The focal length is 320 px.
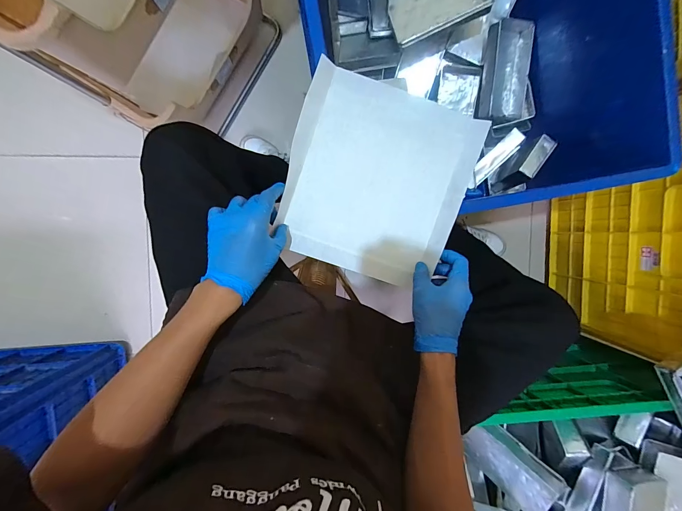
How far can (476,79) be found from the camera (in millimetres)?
857

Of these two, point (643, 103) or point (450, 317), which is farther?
point (643, 103)

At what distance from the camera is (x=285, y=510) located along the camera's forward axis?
22.8 cm

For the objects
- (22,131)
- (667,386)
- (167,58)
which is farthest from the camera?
(22,131)

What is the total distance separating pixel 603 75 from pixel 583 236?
1.321 feet

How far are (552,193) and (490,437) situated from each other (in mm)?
517

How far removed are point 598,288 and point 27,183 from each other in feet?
5.44

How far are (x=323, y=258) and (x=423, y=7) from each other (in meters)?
0.72

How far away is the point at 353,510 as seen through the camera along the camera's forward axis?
9.09 inches

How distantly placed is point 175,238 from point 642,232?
0.95m

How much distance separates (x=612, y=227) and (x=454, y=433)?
733 millimetres

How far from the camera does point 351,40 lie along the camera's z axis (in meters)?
0.86

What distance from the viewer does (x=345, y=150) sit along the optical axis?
49.5 centimetres

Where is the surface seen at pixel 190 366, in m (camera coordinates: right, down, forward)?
(-0.169, 0.125, 0.357)

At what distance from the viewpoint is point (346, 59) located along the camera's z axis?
85.7 cm

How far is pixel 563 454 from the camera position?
0.62 meters

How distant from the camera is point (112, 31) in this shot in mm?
479

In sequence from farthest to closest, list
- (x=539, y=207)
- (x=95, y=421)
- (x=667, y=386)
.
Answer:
(x=539, y=207) → (x=667, y=386) → (x=95, y=421)

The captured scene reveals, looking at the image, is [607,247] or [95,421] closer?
[95,421]

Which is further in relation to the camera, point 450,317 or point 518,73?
point 518,73

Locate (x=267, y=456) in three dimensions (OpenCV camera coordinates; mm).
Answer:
(-69, 189, 298)

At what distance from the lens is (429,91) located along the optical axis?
880 mm

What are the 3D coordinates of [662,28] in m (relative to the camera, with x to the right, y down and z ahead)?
(0.538, -0.380, 0.533)
